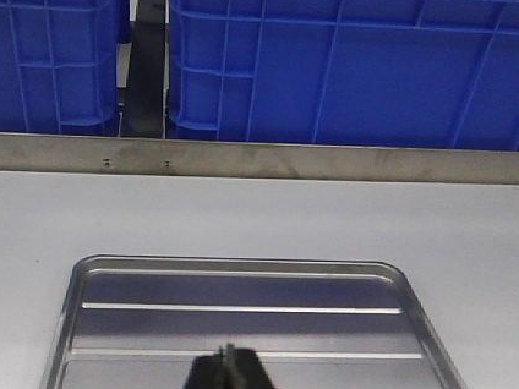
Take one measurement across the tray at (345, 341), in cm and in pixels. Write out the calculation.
Physical size ≈ 23.9 cm
Edge pixels: (57, 336), (439, 338)
Apparent size = √((439 - 57)² + (338 - 336)²) = 382 px
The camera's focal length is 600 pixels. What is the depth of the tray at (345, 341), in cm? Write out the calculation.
Depth = focal length × physical size / apparent size = 600 × 23.9 / 382 = 37.5 cm
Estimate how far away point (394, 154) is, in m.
0.590
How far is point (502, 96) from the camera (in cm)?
56.5
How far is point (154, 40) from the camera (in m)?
0.752
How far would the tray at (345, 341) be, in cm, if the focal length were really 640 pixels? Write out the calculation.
Depth = focal length × physical size / apparent size = 640 × 23.9 / 382 = 40.0 cm
